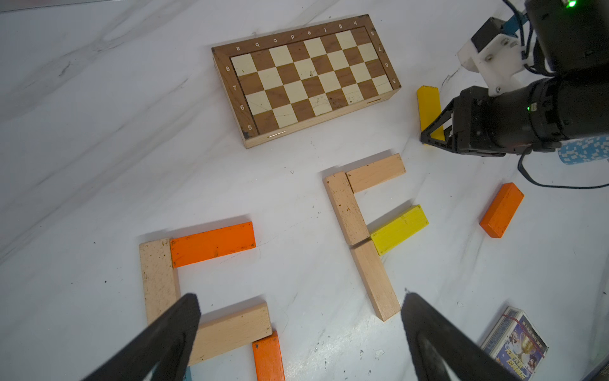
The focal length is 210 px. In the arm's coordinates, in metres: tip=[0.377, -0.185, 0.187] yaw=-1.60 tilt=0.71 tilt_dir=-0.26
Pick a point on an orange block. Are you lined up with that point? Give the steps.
Orange block: at (201, 246)
Where the gripper would land if lowered vertically: (273, 262)
Error right in the picture ≈ -0.082 m
Error up in the picture ≈ 0.019 m
Picture right, in the arm's axes = (cos(yaw), sin(yaw)) = (cos(-1.60), sin(-1.60)) = (-0.029, -1.000)
Picture up, in the arm's axes = (-sin(yaw), cos(yaw)) = (1.000, -0.029)
Move = error right × picture right + error up × picture up = -0.082 × (-0.029, -1.000) + 0.019 × (1.000, -0.029) = (0.021, 0.081) m
New position = tip + move = (0.377, -0.185) + (0.021, 0.081) = (0.398, -0.104) m
Distance to move = √(0.021² + 0.081²) = 0.084 m
Lined up (within 0.02 m)? 0.084 ≥ 0.02, so no
